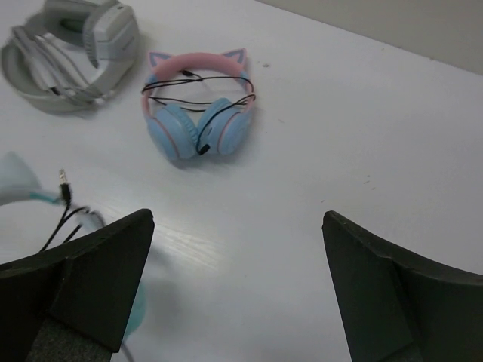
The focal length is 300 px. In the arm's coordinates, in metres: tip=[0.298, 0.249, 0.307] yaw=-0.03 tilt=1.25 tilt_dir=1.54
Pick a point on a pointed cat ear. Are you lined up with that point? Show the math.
Pointed cat ear: at (238, 56)
Spot straight below the gripper: (243, 267)
Gap right in the image: about -0.013 m
Gap up in the image: about 0.351 m
Image right, in the arm's axes = (cos(yaw), sin(yaw)) = (cos(-0.03), sin(-0.03)) = (1.000, -0.030)
Image up, in the arm's axes = (-sin(yaw), cos(yaw)) = (0.030, 1.000)
Move = gap right * image right + gap up * image up = -0.013 * (1.000, -0.030) + 0.351 * (0.030, 1.000) = (-0.002, 0.351) m
Goal = tip + move = (0.298, 0.249) + (-0.002, 0.351) = (0.296, 0.600) m
Distance to move = sqrt((-0.002)^2 + 0.351^2) = 0.351 m
Lined up (within 0.02 m)? 0.351 >= 0.02, so no
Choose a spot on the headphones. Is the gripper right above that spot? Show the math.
Headphones: at (222, 128)
Spot straight below the gripper: (243, 267)
Gap right in the image: about -0.030 m
Gap up in the image: about 0.178 m
Image right, in the arm's axes = (cos(yaw), sin(yaw)) = (cos(-0.03), sin(-0.03)) = (1.000, -0.030)
Image up, in the arm's axes = (-sin(yaw), cos(yaw)) = (0.030, 1.000)
Move = gap right * image right + gap up * image up = -0.030 * (1.000, -0.030) + 0.178 * (0.030, 1.000) = (-0.025, 0.179) m
Goal = tip + move = (0.298, 0.249) + (-0.025, 0.179) = (0.273, 0.428) m
Distance to move = sqrt((-0.025)^2 + 0.179^2) = 0.181 m
Lined up (within 0.02 m)? 0.181 >= 0.02, so no
